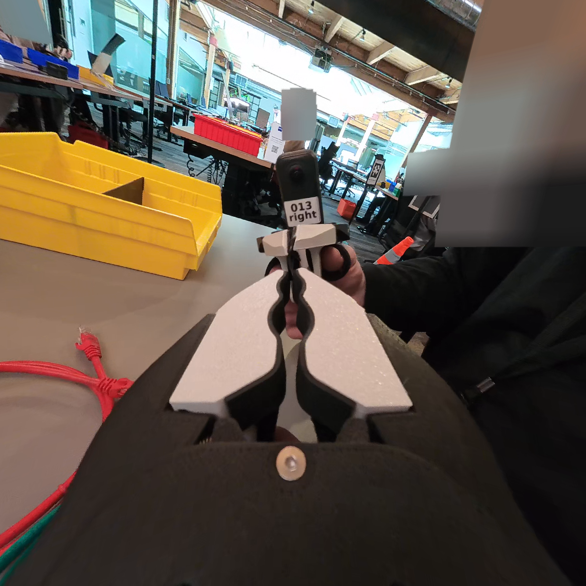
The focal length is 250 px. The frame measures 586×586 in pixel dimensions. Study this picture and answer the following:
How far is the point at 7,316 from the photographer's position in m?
0.237

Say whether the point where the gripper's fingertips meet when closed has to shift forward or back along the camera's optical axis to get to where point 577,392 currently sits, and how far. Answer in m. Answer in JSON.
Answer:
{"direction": "forward", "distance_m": 0.050}

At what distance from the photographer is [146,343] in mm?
264

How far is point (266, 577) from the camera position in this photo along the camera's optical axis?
37 millimetres

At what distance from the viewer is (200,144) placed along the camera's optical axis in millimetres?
1535

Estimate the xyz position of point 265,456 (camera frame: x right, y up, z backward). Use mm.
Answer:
(-6, -33, -50)

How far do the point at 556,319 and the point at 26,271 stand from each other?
1.838 ft

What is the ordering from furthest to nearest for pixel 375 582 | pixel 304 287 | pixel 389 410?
pixel 304 287 > pixel 389 410 > pixel 375 582

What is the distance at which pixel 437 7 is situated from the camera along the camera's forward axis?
9.092ft

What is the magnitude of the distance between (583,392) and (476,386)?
76 millimetres

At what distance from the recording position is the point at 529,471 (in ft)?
0.649

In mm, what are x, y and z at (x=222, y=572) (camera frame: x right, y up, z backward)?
(-11, -42, -37)

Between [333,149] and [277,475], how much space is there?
3178mm

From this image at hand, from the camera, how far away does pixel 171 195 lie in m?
0.476

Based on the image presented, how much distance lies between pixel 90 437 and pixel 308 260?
0.211 metres

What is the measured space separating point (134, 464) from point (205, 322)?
0.152 ft

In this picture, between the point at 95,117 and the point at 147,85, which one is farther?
the point at 147,85

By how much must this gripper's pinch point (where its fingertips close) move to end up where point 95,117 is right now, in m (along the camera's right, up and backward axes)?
(-2.928, 2.596, -3.500)

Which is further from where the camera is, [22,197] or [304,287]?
[22,197]

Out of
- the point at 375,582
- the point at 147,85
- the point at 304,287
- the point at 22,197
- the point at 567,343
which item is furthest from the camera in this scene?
the point at 147,85

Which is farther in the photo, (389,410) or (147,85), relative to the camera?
(147,85)

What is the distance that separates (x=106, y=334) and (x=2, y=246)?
20.4cm

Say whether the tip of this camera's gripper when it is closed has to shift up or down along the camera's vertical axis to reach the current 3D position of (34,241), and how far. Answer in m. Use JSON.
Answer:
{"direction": "up", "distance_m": 0.056}

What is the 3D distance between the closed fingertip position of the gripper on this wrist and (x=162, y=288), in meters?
0.270

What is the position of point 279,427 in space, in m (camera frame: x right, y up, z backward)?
(-0.013, -0.127, -0.234)

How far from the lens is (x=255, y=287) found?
0.109 m

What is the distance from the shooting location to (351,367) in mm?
73
